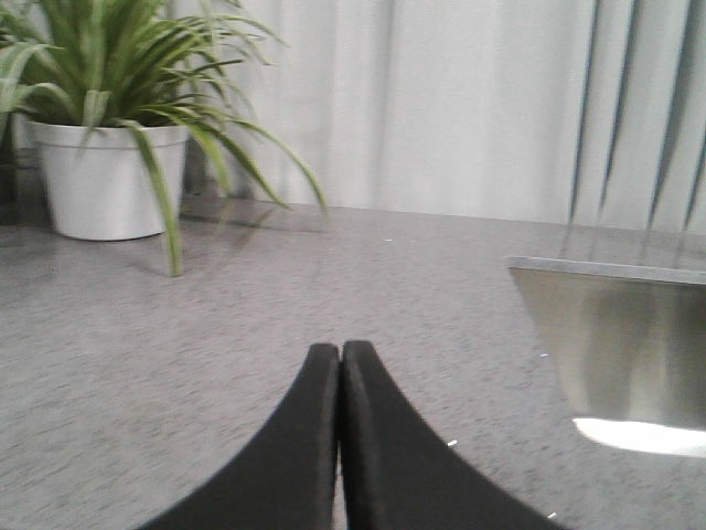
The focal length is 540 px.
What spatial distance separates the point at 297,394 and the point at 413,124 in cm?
72.3

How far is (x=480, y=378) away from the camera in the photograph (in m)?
0.374

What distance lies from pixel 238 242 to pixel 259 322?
21.7 centimetres

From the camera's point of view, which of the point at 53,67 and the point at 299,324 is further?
the point at 53,67

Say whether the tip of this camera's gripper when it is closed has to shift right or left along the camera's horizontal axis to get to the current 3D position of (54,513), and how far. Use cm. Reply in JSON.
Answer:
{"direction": "left", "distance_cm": 12.8}

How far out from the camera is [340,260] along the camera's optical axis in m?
0.599

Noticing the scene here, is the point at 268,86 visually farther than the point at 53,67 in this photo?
Yes

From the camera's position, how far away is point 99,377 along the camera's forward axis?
1.160 ft

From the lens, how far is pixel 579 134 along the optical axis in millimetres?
764

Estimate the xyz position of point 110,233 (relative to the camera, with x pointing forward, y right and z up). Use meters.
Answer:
(0.612, -0.255, 0.009)

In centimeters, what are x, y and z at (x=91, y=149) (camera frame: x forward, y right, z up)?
(56.6, -25.5, 9.5)

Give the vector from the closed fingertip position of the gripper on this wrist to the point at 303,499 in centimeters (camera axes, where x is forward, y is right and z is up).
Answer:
(-5.7, -0.4, 0.0)

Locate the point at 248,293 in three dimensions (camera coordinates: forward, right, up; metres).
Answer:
(0.498, -0.083, -0.047)

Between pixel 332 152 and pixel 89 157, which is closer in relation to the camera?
pixel 89 157

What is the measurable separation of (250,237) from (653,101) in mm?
560

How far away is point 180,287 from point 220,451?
23.6 cm

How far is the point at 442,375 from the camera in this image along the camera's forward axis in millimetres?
375

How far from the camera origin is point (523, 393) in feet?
1.178

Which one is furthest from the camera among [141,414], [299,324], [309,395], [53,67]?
[53,67]

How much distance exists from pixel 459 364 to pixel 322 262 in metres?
0.235

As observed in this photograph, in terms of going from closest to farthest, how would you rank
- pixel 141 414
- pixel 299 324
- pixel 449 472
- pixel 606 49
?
pixel 449 472 → pixel 141 414 → pixel 299 324 → pixel 606 49

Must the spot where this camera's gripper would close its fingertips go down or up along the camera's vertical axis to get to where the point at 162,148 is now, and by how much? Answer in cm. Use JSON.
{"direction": "up", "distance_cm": 13.2}

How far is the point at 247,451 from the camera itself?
0.249 feet

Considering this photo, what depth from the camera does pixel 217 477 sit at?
0.069 meters

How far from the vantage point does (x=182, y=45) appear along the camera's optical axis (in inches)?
23.64

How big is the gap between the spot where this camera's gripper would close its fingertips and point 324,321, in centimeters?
33.2
